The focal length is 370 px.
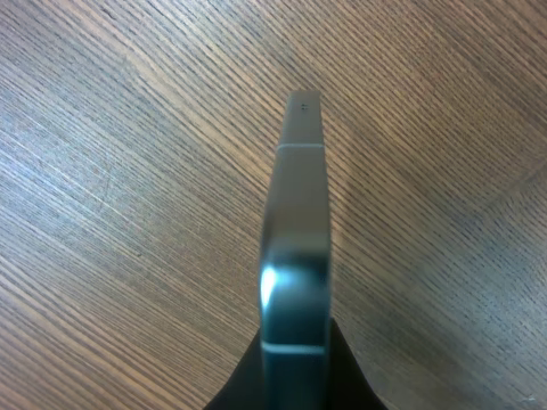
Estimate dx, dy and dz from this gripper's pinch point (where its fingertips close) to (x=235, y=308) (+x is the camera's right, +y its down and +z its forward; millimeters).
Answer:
(-26, 21, 103)

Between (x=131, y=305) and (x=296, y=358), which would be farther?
(x=131, y=305)

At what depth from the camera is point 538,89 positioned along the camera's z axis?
144 mm

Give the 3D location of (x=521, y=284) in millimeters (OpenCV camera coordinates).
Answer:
(122, 39, 172)

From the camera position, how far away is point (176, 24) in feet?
0.516

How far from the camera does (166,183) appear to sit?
0.181 meters

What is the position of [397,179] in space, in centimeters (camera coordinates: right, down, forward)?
(5.6, -1.2, 16.5)

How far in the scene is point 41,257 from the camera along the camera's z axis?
204 millimetres

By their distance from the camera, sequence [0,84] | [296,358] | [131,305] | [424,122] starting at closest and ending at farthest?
[296,358]
[424,122]
[0,84]
[131,305]

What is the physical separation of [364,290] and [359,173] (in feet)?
0.201

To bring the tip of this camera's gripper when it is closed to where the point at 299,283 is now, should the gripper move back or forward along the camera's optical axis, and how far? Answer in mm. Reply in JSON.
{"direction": "back", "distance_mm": 38}

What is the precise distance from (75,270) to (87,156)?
0.211 ft

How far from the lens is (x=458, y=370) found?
0.632ft

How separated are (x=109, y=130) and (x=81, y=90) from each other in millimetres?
21

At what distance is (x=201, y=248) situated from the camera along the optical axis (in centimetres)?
18.9

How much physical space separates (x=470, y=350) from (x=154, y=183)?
184 mm

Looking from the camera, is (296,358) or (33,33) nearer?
(296,358)

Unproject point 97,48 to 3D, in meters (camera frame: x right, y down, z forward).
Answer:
(-0.076, -0.068, 0.165)

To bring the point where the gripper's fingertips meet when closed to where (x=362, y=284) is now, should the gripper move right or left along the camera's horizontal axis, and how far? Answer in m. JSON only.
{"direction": "right", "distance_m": 0.039}

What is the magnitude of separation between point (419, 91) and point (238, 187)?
91 millimetres

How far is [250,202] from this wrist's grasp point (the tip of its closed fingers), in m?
0.092

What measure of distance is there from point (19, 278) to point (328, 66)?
0.197m

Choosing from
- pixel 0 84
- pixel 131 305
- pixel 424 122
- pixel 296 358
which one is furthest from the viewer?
pixel 131 305

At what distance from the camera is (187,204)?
182mm

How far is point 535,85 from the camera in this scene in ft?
0.473

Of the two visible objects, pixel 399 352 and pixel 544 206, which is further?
pixel 399 352

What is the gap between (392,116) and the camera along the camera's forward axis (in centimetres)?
15.6
